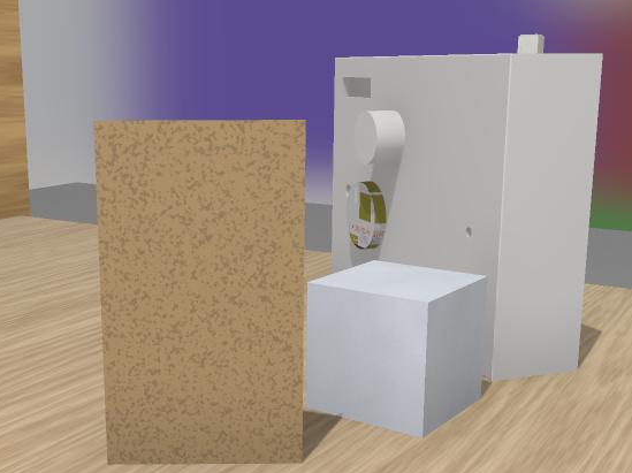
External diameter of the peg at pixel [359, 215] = 3.8 centimetres
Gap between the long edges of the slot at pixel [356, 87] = 1.1 centimetres
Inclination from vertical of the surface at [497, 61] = 0°
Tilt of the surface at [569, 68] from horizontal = 90°
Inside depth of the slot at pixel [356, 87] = 0.5 centimetres
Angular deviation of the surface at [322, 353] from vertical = 0°
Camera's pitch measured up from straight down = 79°
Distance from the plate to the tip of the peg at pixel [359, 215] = 0.7 centimetres
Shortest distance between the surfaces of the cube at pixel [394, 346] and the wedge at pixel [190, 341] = 0.5 centimetres
